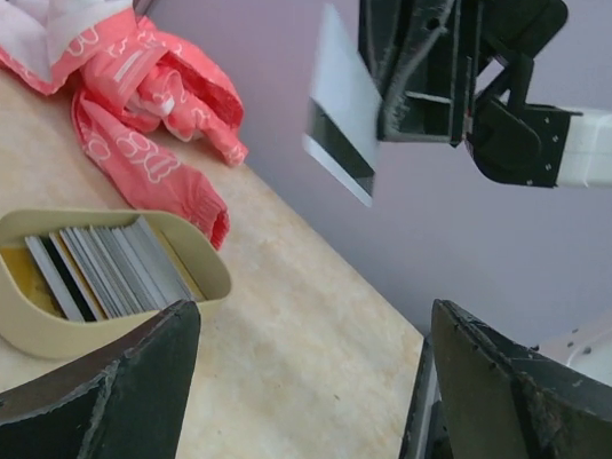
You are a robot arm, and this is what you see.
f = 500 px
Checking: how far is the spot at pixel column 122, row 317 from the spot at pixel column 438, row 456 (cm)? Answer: They're about 36.6cm apart.
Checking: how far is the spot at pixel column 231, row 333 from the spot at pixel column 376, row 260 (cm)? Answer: They're about 41.5cm apart.
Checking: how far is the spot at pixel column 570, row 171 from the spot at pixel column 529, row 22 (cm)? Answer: They're about 11.1cm apart.
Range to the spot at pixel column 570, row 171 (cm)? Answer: 36.5cm, roughly.
